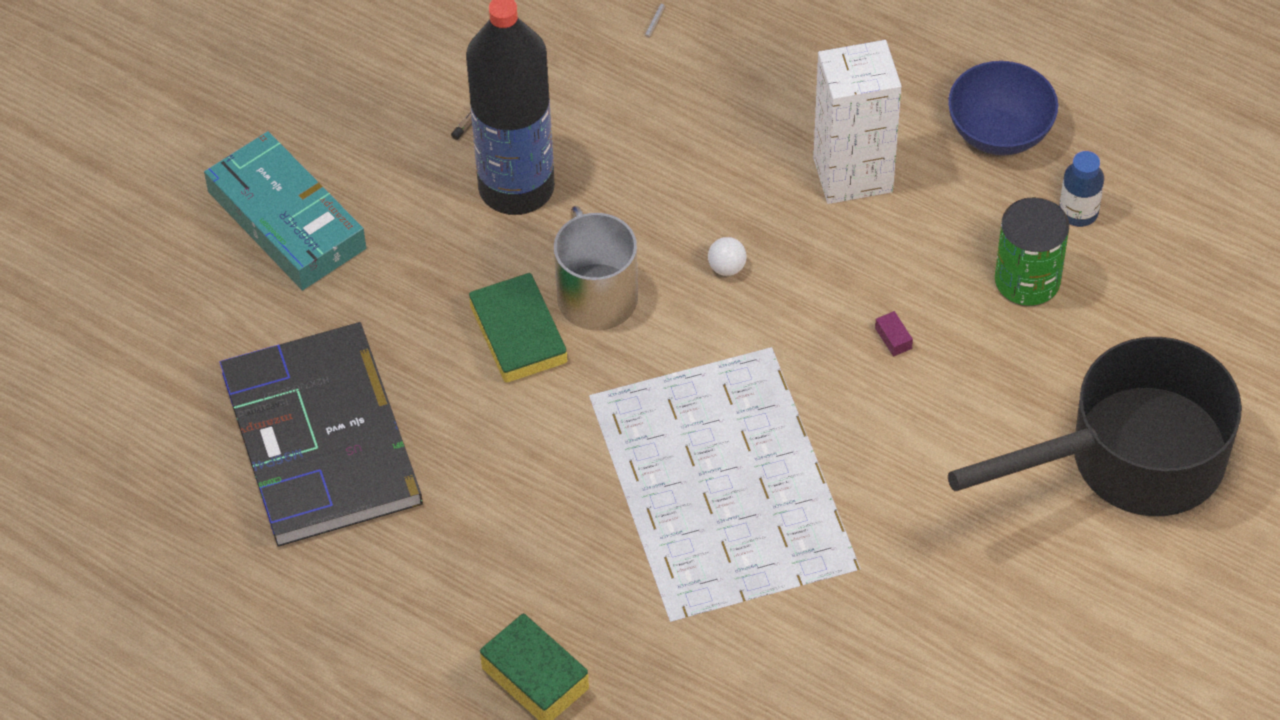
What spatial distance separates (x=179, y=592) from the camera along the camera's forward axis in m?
3.479

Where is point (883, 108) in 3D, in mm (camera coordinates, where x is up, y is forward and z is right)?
(276, 3627, 267)

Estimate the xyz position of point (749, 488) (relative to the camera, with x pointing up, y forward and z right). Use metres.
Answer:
(-0.138, 3.540, 0.117)

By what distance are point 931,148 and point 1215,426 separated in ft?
1.578

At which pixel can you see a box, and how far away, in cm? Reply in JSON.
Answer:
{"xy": [285, 210], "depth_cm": 370.8}

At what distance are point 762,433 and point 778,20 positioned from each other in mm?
582

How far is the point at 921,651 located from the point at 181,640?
2.526 feet

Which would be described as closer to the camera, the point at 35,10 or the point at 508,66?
the point at 508,66

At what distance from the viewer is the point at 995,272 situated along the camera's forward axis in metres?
3.674

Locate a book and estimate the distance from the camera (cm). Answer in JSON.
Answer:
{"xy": [320, 434], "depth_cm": 355.9}

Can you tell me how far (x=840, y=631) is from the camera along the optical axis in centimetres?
344.0

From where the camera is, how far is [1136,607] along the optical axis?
11.322ft

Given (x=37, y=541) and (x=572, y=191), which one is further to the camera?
(x=572, y=191)

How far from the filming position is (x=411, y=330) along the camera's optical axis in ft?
12.018

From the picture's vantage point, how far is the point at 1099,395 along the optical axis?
11.738 ft

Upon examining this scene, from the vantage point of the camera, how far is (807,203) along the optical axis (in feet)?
12.314

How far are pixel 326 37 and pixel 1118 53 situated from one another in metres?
0.931

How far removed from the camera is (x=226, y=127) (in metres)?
3.828

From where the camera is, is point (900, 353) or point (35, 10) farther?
point (35, 10)
